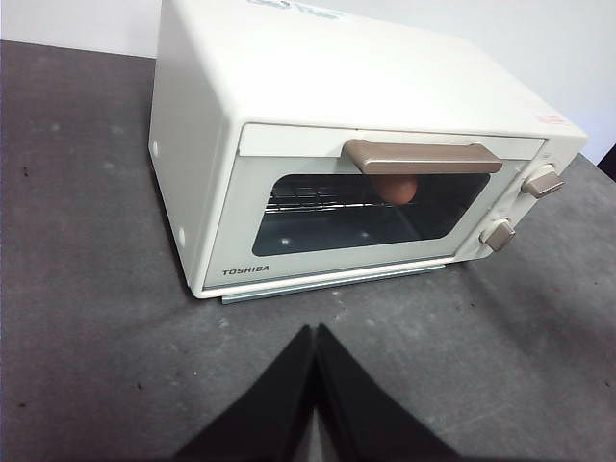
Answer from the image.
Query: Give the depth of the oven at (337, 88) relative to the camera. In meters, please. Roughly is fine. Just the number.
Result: 0.32
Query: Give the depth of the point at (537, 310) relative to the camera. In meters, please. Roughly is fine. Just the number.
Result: 0.55
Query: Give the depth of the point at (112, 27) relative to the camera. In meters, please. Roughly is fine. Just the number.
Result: 0.63
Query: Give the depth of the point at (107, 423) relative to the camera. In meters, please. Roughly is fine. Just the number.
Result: 0.30
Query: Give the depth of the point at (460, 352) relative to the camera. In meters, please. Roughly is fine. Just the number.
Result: 0.45
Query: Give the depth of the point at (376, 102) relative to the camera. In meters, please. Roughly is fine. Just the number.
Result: 0.32
